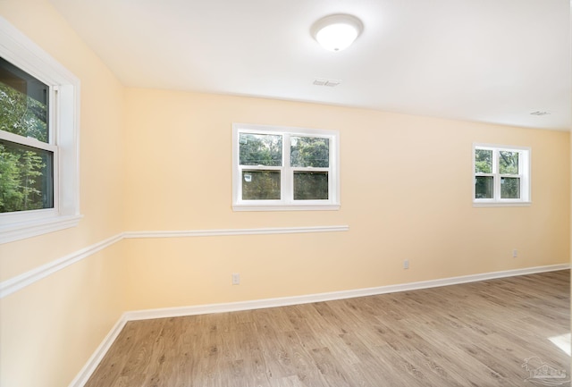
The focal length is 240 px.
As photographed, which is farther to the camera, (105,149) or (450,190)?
(450,190)

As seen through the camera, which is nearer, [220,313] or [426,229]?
[220,313]

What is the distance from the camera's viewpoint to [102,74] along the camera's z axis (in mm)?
2053

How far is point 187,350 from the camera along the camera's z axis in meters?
2.07

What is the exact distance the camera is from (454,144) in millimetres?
3639

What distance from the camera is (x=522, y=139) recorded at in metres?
4.10

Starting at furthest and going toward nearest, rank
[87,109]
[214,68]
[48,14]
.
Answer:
[214,68]
[87,109]
[48,14]

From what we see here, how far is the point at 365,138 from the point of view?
128 inches

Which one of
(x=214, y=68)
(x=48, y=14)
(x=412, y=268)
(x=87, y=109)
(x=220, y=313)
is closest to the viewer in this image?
(x=48, y=14)

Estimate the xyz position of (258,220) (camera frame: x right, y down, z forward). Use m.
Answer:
(-0.33, 0.33, 2.88)

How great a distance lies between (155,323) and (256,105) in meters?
2.69

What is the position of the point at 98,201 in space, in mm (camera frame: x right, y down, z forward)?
(-1596, 69, 2006)

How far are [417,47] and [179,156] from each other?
250 cm

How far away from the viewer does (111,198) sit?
2238 millimetres

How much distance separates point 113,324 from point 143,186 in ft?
4.52

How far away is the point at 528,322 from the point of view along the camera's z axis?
2.53 meters

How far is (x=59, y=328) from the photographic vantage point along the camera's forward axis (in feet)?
4.85

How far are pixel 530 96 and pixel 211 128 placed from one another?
12.4 ft

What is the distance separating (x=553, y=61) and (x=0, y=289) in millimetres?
4059

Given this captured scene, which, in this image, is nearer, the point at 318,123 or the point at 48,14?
the point at 48,14

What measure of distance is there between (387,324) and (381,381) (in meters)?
0.84

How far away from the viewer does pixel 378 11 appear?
1.47 m

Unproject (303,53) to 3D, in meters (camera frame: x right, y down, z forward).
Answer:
(0.14, -1.16, 1.95)
